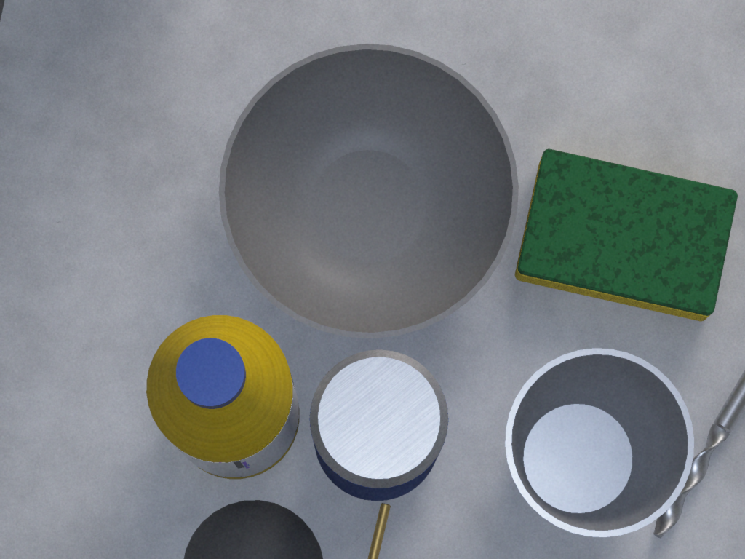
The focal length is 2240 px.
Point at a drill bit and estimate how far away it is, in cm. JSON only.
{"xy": [703, 457], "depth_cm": 117.2}
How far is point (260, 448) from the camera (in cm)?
104.2
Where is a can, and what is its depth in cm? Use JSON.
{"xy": [378, 424], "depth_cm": 106.0}
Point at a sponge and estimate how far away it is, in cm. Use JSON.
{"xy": [626, 235], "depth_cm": 117.0}
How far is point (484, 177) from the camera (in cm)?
117.9
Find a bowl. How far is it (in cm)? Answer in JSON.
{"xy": [368, 191], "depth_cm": 119.7}
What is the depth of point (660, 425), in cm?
111.4
